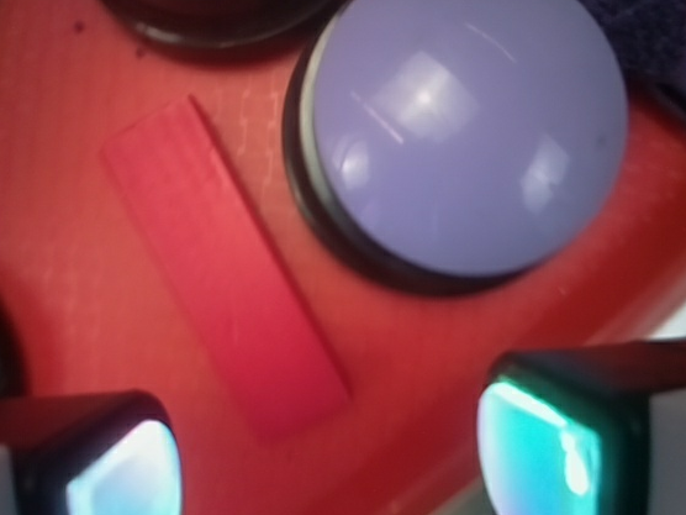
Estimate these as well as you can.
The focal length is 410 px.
| direct distance the lilac button at (469, 117)–the red block at (223, 267) | 7 cm |
| direct distance the dark blue cloth at (652, 31)–point (21, 335) | 20 cm |
| direct distance point (111, 330)–point (180, 42) | 8 cm |
| direct distance point (80, 382)–point (442, 431) | 11 cm |
| direct distance point (98, 263)–point (406, 42) | 10 cm |
| distance camera to point (98, 263) | 12 cm |
| more distant of point (442, 431) / the lilac button at (469, 117) | point (442, 431) |
| the dark blue cloth at (652, 31) z-depth | 10 cm |
